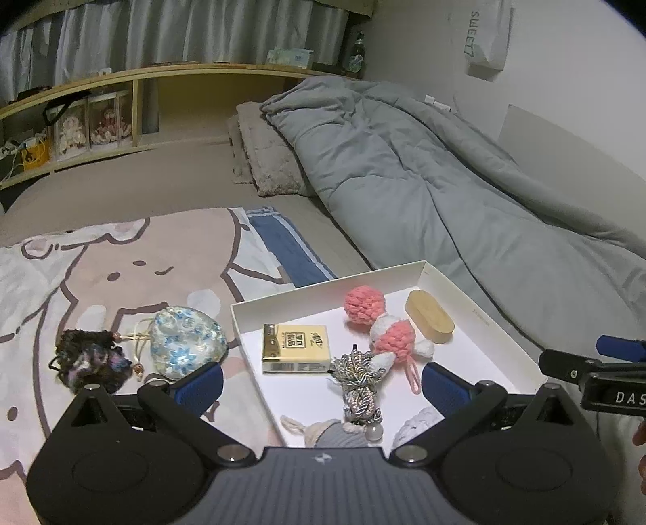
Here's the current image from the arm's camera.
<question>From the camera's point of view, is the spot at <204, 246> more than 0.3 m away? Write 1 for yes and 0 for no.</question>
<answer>1</answer>
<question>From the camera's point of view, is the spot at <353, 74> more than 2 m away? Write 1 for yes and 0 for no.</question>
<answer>0</answer>
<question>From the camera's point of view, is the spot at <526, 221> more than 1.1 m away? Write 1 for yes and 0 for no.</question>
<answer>0</answer>
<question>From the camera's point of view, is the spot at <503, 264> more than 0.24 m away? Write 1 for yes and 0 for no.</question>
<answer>1</answer>
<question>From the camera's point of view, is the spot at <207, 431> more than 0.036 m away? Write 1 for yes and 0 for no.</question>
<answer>1</answer>
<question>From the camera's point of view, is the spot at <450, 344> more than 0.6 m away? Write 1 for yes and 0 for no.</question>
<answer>0</answer>
